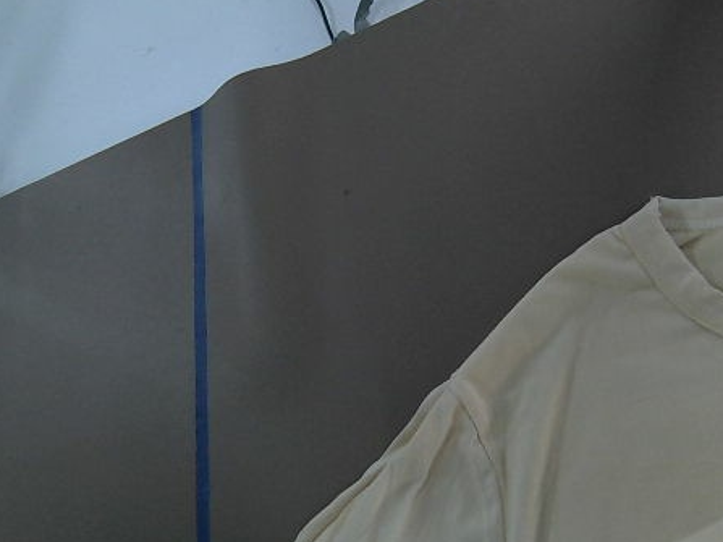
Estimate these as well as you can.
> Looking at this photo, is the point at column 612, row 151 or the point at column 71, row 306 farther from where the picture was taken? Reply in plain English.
In terms of distance to the camera, between the point at column 612, row 151 and the point at column 71, row 306 the larger belongs to the point at column 71, row 306.
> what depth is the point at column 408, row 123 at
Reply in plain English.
In camera coordinates, the point at column 408, row 123 has a depth of 47.0 centimetres.
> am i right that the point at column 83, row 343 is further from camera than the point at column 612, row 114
Yes
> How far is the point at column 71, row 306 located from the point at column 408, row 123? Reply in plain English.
The distance from the point at column 71, row 306 to the point at column 408, row 123 is 29.6 centimetres.
